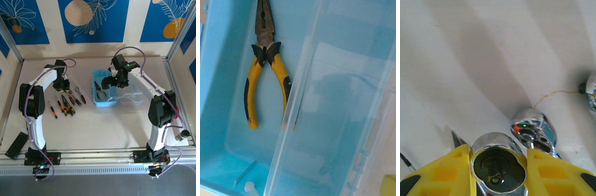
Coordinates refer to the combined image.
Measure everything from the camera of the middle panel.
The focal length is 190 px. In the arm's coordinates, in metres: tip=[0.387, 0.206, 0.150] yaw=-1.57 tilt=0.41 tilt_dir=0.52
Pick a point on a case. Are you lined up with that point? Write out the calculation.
Case: at (202, 121)
Spot straight below the gripper: (309, 132)
Gap right in the picture ≈ -0.103 m
Gap up in the picture ≈ 0.016 m
Picture right, in the arm's axes = (cos(yaw), sin(yaw)) = (cos(-1.57), sin(-1.57)) = (0.001, -1.000)
Picture up, in the arm's axes = (-sin(yaw), cos(yaw)) = (1.000, 0.001)
Move = gap right × picture right + gap up × picture up = -0.103 × (0.001, -1.000) + 0.016 × (1.000, 0.001) = (0.016, 0.103) m
New position = tip + move = (0.387, 0.206) + (0.016, 0.103) = (0.403, 0.309) m
Distance to move = √(0.016² + 0.103²) = 0.104 m
Lined up (within 0.02 m)? 0.104 ≥ 0.02, so no
